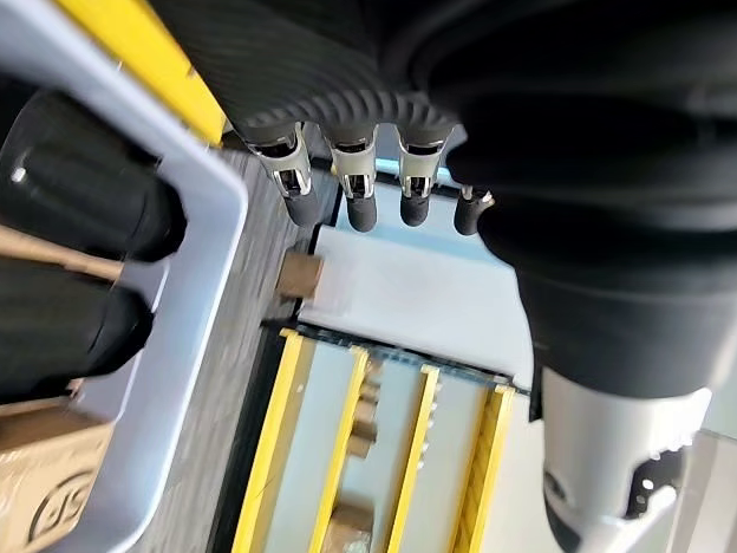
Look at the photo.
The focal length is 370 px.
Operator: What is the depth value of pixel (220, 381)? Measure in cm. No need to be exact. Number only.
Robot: 112
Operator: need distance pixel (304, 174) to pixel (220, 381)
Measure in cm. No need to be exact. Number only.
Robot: 111
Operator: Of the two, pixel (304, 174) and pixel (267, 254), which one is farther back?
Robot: pixel (267, 254)
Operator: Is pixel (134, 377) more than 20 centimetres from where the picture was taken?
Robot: yep
